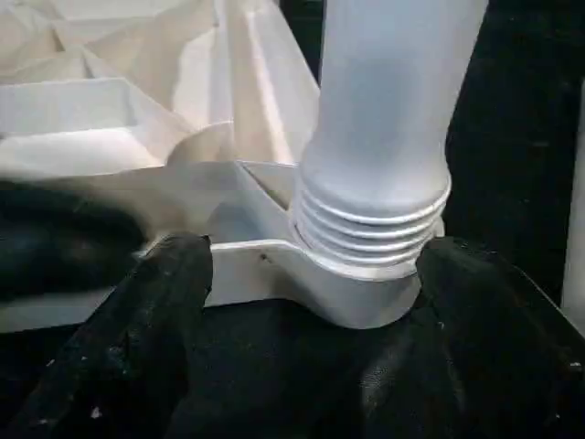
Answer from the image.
### Camera-to-surface at 171,283 range?
2.8 inches

### Camera-to-surface at 155,312 range?
2.5 inches

### Camera-to-surface at 411,211 range?
4.2 inches

### Camera-to-surface at 186,417 range?
5.2 inches

### Camera-to-surface at 391,338 range?
6.2 inches

